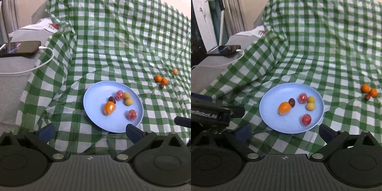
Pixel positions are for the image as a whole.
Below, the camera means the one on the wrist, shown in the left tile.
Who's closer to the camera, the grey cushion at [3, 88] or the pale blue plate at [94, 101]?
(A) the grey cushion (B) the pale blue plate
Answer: (A)
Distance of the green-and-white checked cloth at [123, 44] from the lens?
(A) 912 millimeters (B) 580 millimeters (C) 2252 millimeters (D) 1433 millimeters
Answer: (B)
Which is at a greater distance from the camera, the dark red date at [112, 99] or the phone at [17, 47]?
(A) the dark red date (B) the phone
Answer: (A)
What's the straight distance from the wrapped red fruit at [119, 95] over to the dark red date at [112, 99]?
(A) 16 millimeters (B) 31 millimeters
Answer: (B)
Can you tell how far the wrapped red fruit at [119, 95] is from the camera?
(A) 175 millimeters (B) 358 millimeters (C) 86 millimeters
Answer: (B)
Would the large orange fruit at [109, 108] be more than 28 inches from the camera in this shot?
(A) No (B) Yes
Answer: (A)
